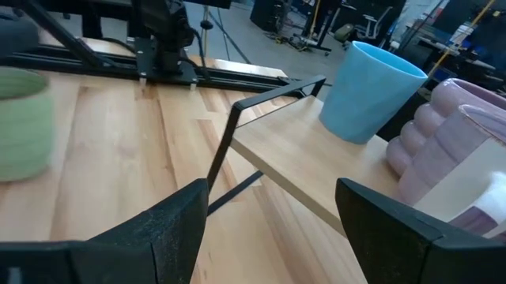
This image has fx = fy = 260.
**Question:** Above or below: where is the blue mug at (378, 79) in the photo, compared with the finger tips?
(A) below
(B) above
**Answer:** (B) above

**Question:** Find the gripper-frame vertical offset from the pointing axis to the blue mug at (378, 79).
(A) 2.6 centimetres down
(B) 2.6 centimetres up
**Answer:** (B) 2.6 centimetres up

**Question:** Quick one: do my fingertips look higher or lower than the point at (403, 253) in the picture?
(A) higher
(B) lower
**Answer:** (A) higher

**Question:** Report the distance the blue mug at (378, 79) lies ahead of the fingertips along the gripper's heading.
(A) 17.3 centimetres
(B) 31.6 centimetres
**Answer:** (A) 17.3 centimetres

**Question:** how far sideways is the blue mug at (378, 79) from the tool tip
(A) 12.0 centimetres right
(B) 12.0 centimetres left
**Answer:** (A) 12.0 centimetres right

